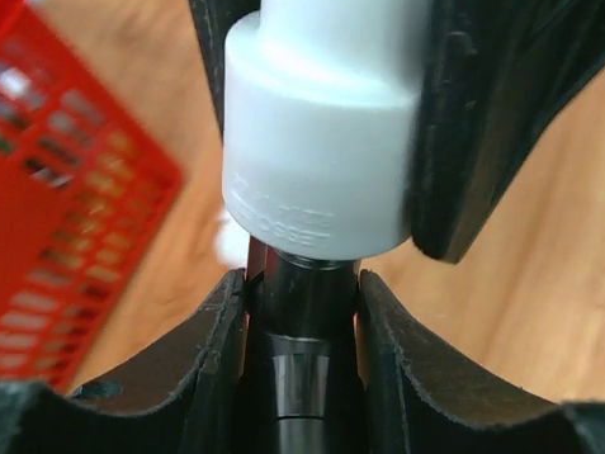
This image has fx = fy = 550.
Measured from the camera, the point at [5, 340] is 0.361 m away.
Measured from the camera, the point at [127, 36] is 0.553 m away.
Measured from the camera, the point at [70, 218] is 0.365 m away.
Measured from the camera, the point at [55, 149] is 0.330 m away.
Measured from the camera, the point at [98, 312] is 0.435 m away.
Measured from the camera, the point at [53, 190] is 0.343 m away.
